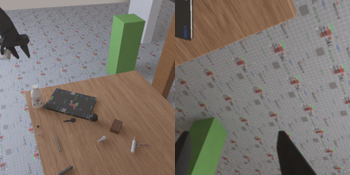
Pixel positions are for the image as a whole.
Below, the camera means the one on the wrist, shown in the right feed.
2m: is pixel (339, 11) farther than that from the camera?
No
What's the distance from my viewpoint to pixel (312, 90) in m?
1.62m
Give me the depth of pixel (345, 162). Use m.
2.18m
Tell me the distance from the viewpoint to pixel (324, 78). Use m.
1.52m
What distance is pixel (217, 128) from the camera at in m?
2.02m
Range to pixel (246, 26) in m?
0.31m
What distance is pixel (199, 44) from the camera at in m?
0.34m
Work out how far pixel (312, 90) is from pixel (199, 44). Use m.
1.37m
